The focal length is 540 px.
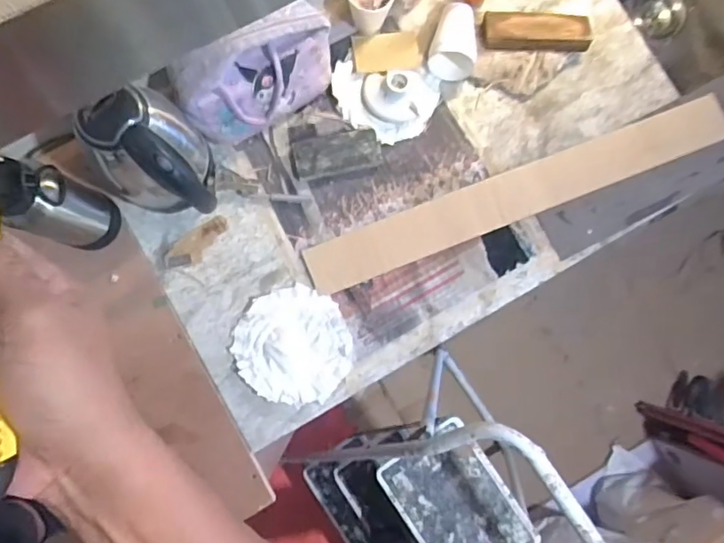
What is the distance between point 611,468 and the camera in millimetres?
1837

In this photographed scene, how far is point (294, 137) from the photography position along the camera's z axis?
89.4cm

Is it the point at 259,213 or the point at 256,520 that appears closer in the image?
the point at 259,213

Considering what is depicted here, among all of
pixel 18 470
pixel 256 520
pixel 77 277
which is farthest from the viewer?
pixel 256 520

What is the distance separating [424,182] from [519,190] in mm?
160

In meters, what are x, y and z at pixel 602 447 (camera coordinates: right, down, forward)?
(0.837, 0.613, 1.861)

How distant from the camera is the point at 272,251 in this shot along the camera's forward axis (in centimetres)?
88.3

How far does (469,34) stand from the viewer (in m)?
0.883

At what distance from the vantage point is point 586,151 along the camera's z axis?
0.905 m

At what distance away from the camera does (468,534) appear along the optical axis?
102.8 cm

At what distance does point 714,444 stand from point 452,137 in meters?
1.086

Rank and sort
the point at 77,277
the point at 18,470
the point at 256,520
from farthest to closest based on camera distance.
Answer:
the point at 256,520 → the point at 77,277 → the point at 18,470

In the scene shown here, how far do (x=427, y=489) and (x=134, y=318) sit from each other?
0.625 metres

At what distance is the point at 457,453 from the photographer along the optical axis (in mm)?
1046

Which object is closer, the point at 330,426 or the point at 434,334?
the point at 434,334

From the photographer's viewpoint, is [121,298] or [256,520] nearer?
[121,298]

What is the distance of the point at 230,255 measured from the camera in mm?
878

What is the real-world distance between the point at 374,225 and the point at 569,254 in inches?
12.93

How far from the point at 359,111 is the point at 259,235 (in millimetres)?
264

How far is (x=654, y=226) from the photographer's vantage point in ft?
6.268

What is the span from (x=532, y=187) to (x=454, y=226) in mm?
151

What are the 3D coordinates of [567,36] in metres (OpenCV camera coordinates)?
(0.342, -0.390, 0.889)

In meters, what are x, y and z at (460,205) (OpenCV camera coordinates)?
(0.163, -0.110, 0.890)
